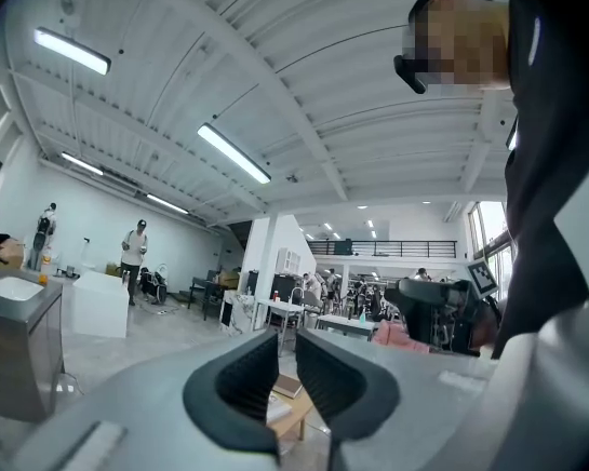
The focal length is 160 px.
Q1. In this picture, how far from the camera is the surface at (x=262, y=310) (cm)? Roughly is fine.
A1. 292

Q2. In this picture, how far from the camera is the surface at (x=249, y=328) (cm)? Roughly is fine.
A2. 278

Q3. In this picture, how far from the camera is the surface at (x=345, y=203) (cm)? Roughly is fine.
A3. 274

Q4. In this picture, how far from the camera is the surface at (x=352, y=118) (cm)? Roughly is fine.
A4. 150

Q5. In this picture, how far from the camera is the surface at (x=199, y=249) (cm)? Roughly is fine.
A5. 516

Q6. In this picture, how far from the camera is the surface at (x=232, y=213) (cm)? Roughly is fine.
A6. 444

